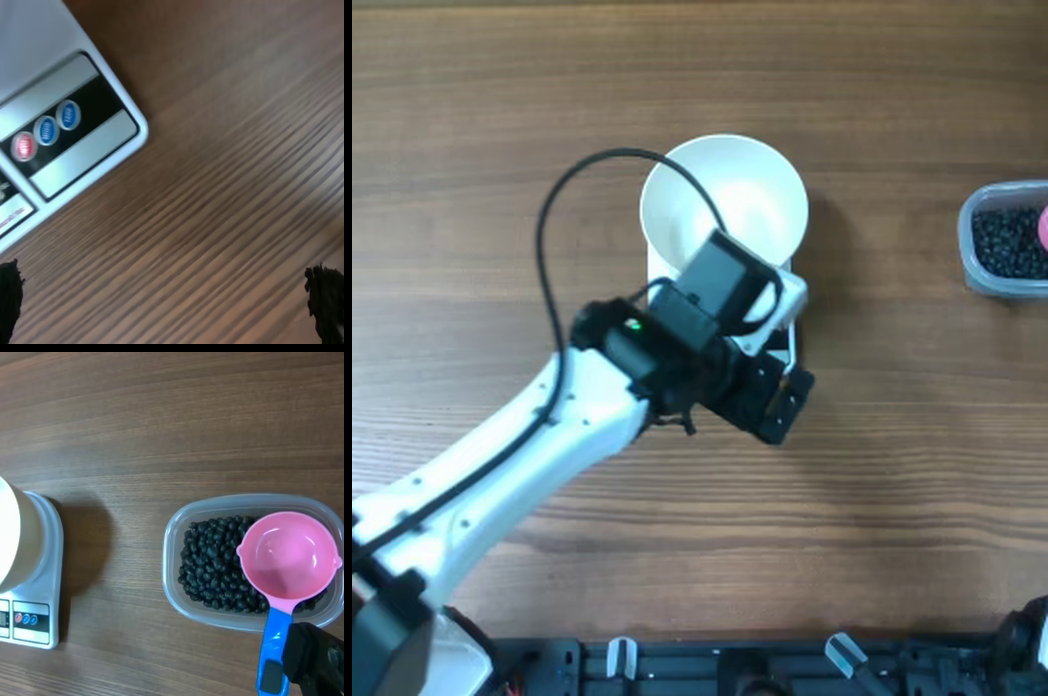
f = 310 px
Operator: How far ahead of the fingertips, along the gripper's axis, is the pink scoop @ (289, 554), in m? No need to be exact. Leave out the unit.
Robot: 0.17
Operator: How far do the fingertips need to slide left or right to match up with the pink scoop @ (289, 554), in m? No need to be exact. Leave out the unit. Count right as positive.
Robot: 0.13
